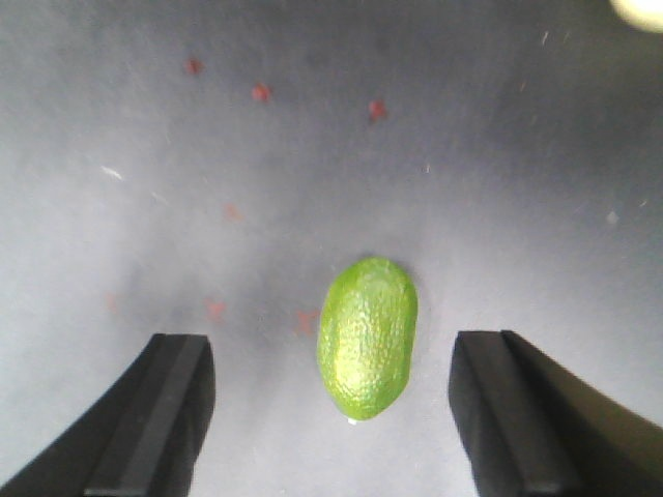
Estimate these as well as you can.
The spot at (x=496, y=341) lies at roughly 11.4 centimetres from the camera.
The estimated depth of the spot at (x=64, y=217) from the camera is 32.2 centimetres.
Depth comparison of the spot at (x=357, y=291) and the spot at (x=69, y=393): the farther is the spot at (x=69, y=393).
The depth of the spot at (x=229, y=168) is 31.7 centimetres.
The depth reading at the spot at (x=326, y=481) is 28.9 centimetres.
